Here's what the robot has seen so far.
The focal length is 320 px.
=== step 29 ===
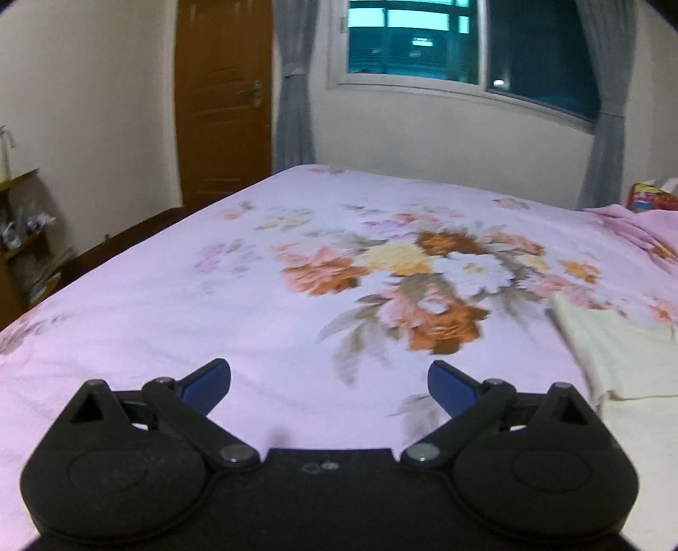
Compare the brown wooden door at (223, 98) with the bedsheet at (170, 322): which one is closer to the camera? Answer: bedsheet
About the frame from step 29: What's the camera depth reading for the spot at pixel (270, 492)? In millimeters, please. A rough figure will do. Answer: 48
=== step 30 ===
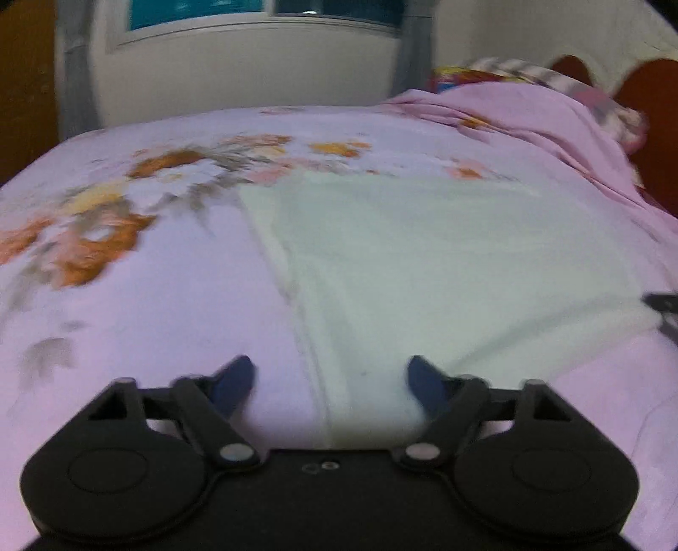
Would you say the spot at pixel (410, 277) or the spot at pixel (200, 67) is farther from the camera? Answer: spot at pixel (200, 67)
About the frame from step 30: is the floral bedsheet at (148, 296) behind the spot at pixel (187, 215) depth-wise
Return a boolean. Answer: False
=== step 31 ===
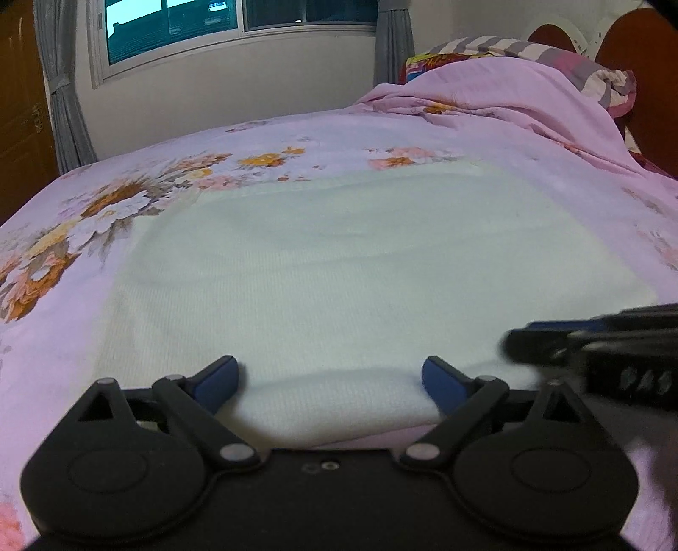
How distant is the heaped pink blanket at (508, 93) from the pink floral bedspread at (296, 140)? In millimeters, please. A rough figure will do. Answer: 477
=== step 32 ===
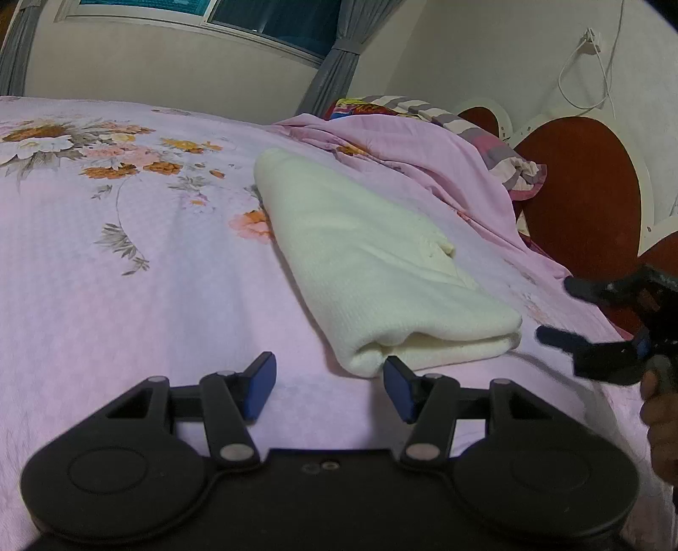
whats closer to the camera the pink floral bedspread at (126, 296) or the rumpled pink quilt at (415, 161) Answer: pink floral bedspread
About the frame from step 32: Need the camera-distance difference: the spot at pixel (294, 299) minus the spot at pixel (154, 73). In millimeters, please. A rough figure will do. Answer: -919
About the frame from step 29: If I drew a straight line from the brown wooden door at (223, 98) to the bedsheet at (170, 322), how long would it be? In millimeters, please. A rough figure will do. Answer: 1884
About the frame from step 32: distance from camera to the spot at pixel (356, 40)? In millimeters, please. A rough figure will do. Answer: 1353
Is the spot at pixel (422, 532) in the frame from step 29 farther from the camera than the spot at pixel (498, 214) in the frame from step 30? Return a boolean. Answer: False
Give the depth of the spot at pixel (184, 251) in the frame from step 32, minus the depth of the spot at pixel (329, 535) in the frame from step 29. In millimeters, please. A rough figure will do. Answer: 136
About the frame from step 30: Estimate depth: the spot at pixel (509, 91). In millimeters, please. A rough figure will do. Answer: 600
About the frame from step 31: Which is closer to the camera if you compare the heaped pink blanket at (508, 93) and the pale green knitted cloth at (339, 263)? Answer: pale green knitted cloth
